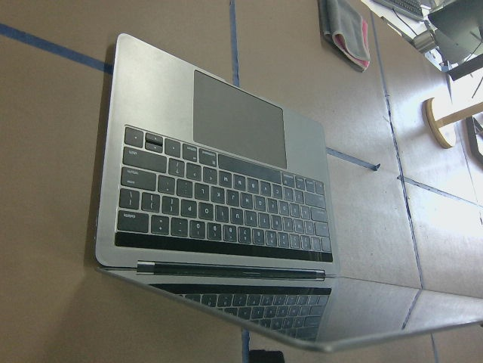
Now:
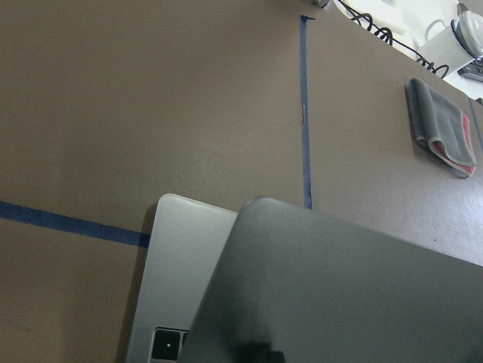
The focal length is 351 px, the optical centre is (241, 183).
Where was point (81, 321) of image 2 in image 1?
[68, 115]
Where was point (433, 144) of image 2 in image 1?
[336, 36]
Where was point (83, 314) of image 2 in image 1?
[68, 110]
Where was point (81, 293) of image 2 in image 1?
[65, 96]
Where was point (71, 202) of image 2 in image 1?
[47, 29]
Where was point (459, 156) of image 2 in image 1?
[357, 52]
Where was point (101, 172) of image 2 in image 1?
[67, 11]
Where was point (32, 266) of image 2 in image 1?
[24, 70]
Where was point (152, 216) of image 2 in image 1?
[113, 50]
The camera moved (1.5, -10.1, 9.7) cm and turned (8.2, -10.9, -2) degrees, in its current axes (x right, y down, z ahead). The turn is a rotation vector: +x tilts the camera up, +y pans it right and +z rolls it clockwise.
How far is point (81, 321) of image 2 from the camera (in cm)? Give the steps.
Same point in image 1: (68, 115)
Lens distortion: small
Without the rotation = (68, 115) rotated by (-8.2, 10.9, 2) degrees = (148, 165)
Parallax in y = 165 - 321 = -156 px
Pixels from centre = 165 - 183 = -18 px
Depth = (focal length × move down - pixels from centre × move ahead) / parallax = (351 × (-10.1) - (-18) × 9.7) / (-156) = (-3545.1 - (-174.6)) / (-156) = -3370.5 / (-156) = 21.6 cm
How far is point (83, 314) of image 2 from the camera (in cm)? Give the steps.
Same point in image 1: (68, 110)
Lens distortion: small
Without the rotation = (68, 110) rotated by (-8.2, 10.9, 2) degrees = (149, 160)
Parallax in y = 160 - 314 = -154 px
Pixels from centre = 160 - 183 = -23 px
Depth = (focal length × move down - pixels from centre × move ahead) / parallax = (351 × (-10.1) - (-23) × 9.7) / (-154) = (-3545.1 - (-223.1)) / (-154) = -3322 / (-154) = 21.6 cm
